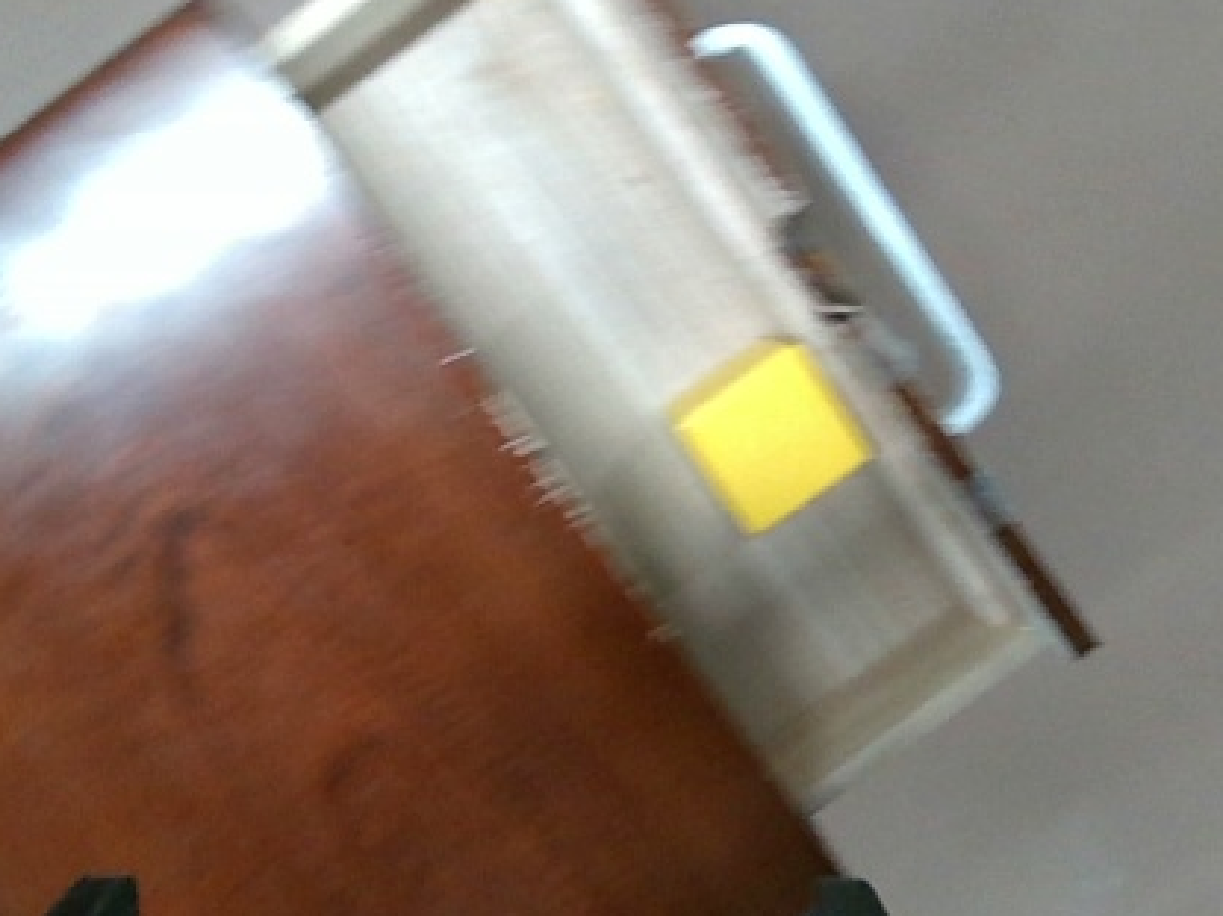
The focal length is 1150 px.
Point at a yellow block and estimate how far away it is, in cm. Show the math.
Location: (770, 434)
Edges: (725, 367), (813, 496)
Span in the image = √((813 − 725)² + (496 − 367)²) = 156 px
True span ≈ 5.4 cm
Distance from the camera = focal length × true span ÷ span in the image = 1150 × 5.4 ÷ 156 = 39.8 cm
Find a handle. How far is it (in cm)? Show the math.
Location: (791, 86)
Edges: (728, 25), (988, 414)
Span in the image = √((988 − 728)² + (414 − 25)²) = 468 px
True span ≈ 16.5 cm
Distance from the camera = focal length × true span ÷ span in the image = 1150 × 16.5 ÷ 468 = 40.5 cm
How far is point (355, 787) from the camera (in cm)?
35.9
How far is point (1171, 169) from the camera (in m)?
0.541
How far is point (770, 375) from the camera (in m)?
0.387
